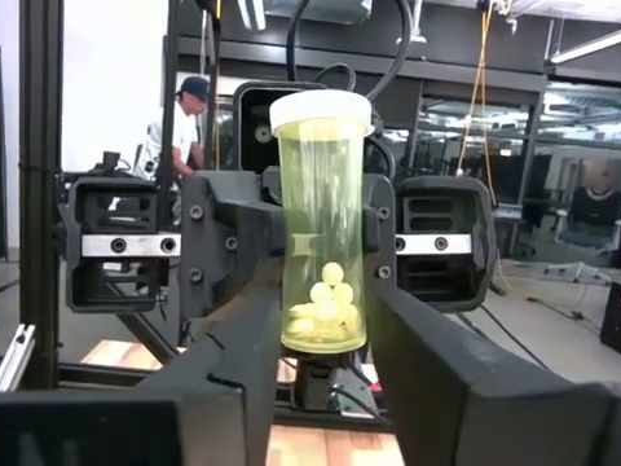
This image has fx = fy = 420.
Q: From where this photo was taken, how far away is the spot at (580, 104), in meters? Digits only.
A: 4.29
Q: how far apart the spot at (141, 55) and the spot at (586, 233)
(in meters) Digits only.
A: 4.53
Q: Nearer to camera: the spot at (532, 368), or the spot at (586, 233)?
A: spot at (532, 368)
